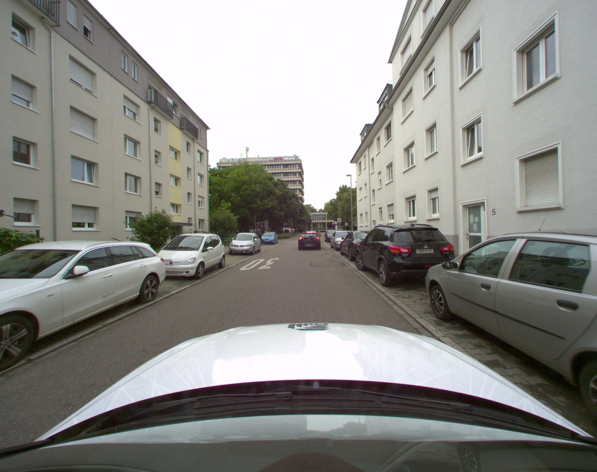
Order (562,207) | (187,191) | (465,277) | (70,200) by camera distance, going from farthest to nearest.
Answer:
(187,191)
(70,200)
(562,207)
(465,277)

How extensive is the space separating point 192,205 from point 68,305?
26083mm

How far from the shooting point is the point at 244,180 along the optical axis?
44.3 m

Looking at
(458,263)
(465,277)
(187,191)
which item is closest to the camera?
(465,277)

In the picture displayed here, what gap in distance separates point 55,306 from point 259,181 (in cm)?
4496

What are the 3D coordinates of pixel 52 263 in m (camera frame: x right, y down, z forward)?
(-4.93, 0.54, 5.12)

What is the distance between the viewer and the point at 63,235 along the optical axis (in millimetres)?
13405

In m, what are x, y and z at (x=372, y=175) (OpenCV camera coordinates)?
(7.33, -5.91, 24.15)

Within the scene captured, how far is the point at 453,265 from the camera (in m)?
3.57

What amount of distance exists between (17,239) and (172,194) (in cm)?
1830

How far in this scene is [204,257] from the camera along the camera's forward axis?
943cm

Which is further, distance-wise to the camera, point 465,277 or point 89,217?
point 89,217

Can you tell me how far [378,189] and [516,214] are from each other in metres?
15.0

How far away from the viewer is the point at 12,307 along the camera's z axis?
3231 mm

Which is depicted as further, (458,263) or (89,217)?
(89,217)

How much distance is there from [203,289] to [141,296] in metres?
1.63

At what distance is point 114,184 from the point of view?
669 inches

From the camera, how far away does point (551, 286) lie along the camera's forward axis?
2139 mm

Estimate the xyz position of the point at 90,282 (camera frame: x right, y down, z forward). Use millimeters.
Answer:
(-3581, 784, 4383)

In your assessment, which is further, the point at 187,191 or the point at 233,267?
the point at 187,191

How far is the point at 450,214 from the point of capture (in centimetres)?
1041

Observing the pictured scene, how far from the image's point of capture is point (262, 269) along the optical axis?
10244 mm

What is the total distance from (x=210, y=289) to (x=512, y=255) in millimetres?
6676
